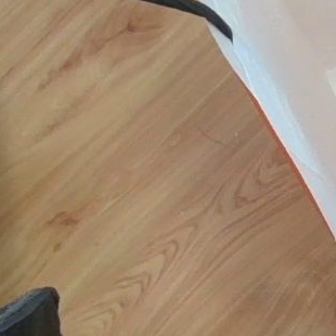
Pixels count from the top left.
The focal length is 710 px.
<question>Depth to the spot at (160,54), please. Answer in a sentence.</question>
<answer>The camera is 545 millimetres from the spot at (160,54).</answer>
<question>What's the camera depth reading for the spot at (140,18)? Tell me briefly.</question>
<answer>Roughly 565 millimetres.</answer>
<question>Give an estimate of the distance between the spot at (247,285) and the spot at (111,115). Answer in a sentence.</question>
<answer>That's roughly 177 millimetres.</answer>
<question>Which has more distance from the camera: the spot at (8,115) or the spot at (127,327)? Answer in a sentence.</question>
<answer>It would be the spot at (8,115).</answer>
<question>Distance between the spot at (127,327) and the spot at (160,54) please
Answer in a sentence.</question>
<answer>It's about 206 millimetres.</answer>
